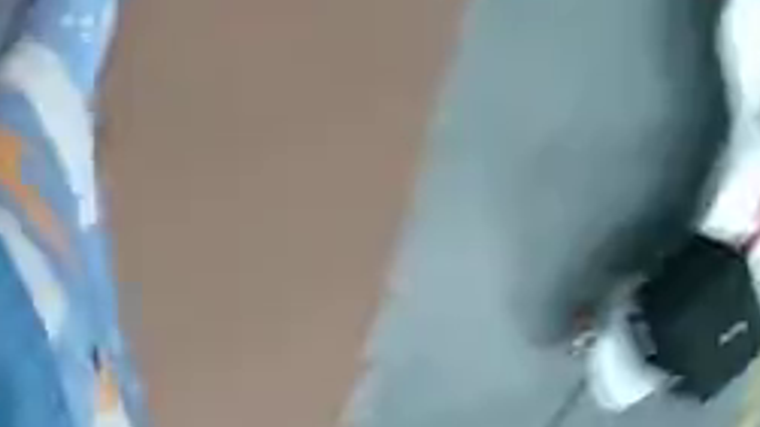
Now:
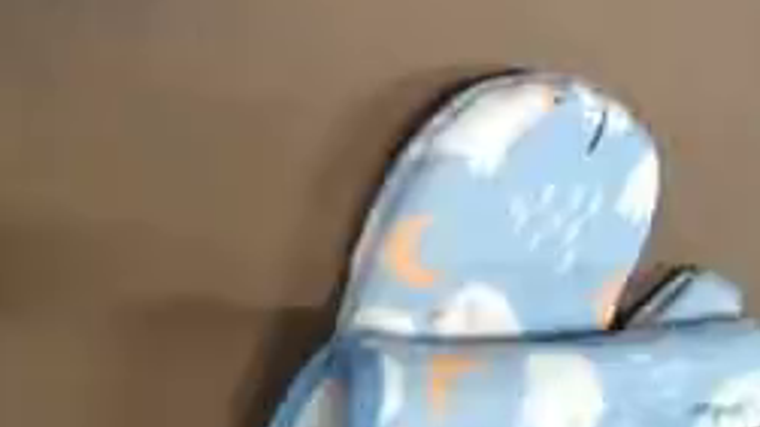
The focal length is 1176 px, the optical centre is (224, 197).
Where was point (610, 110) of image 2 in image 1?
out of view
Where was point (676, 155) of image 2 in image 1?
out of view
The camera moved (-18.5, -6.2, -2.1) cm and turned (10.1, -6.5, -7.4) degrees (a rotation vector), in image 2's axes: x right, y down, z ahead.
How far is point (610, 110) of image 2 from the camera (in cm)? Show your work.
Match in image 1: out of view, so can't triangulate
Estimated depth ≈ 36.4 cm
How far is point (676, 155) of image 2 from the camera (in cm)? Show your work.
Match in image 1: out of view, so can't triangulate
Estimated depth ≈ 40.8 cm
